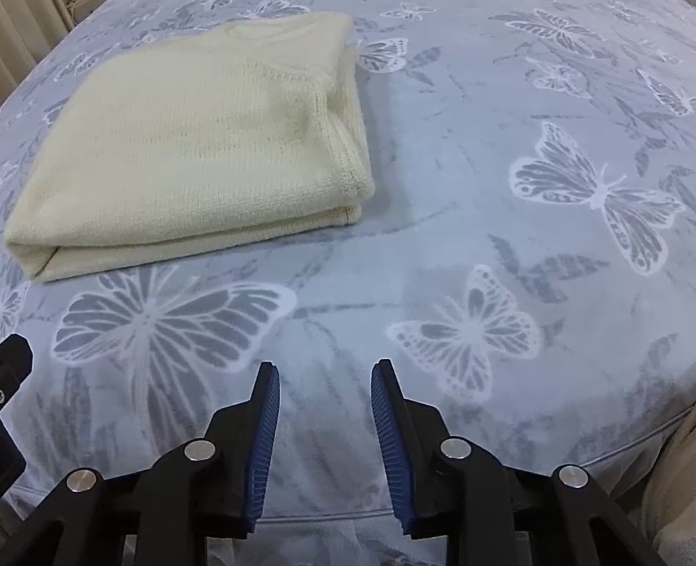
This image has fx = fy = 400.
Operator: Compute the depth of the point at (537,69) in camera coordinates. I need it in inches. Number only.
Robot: 12
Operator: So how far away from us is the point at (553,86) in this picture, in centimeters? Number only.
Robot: 29
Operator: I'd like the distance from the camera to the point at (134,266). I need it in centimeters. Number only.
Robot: 23
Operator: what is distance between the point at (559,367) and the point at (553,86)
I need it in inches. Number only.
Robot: 10
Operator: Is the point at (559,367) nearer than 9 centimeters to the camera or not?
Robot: no
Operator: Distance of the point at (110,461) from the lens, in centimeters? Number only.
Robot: 16
